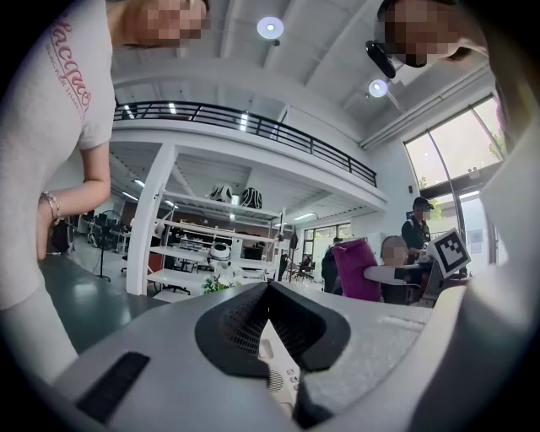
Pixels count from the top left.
The surface at 262,182 is how far from the camera? A rough figure will do. Reply in plain English.
I'd estimate 3.1 m.
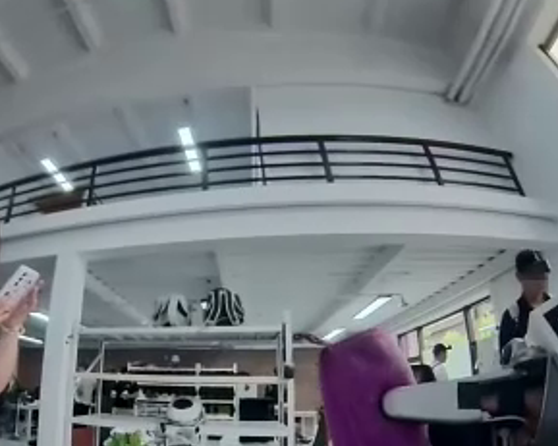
The surface at 188,203 is how far from the camera? A rough figure will do. Reply in plain English.
I'd estimate 2.6 m.
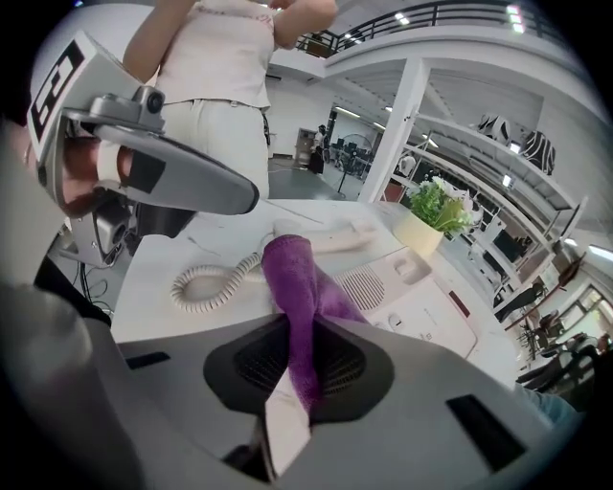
The surface at 261,122 is how far from the camera? A rough figure will do. Reply in plain English.
I'd estimate 0.3 m.
